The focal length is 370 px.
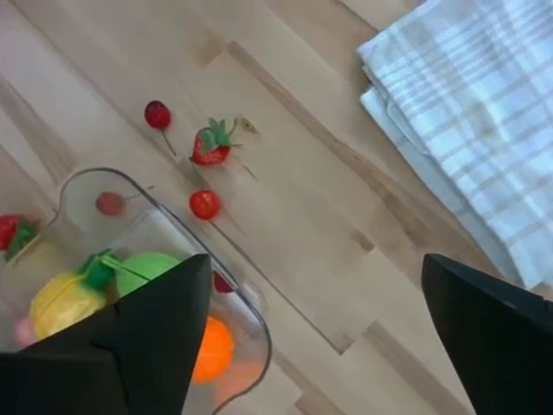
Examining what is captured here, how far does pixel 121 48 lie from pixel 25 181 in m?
0.150

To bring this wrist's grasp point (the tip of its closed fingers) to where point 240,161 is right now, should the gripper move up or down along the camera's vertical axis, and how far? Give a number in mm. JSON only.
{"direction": "up", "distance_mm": 59}

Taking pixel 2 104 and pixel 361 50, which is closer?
pixel 361 50

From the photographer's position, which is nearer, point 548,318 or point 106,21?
point 548,318

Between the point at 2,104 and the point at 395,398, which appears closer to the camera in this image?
the point at 395,398

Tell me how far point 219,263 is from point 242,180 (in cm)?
7.5

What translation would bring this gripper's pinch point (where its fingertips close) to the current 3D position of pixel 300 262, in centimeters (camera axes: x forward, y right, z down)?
(21.7, 0.6, 2.9)

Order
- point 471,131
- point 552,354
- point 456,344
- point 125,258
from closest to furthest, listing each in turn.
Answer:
1. point 552,354
2. point 456,344
3. point 471,131
4. point 125,258

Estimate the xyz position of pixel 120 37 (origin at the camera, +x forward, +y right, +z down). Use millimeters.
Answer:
(354, -146, -159)

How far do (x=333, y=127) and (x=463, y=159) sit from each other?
0.368 feet

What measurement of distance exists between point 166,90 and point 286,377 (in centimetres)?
27.6

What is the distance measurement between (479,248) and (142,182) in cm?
30.2

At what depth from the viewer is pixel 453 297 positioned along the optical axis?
0.090 meters

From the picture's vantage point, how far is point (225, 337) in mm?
298

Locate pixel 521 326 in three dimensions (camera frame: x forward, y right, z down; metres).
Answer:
(0.068, 0.046, 0.022)

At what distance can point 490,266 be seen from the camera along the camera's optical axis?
314mm

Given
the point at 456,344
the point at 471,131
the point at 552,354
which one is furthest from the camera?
the point at 471,131

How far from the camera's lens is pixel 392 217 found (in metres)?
0.323

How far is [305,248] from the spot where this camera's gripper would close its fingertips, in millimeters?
219

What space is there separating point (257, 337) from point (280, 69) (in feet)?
0.781

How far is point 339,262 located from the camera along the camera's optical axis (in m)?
0.324

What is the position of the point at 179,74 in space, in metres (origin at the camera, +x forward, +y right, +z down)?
(0.347, -0.089, -0.122)

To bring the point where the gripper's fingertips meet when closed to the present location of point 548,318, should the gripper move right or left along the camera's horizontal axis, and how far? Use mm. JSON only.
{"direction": "right", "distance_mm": 35}

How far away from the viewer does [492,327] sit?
0.249ft

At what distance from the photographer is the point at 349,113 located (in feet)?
1.093

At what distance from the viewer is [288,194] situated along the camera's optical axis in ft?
1.087

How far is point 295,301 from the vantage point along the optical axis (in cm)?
32.4
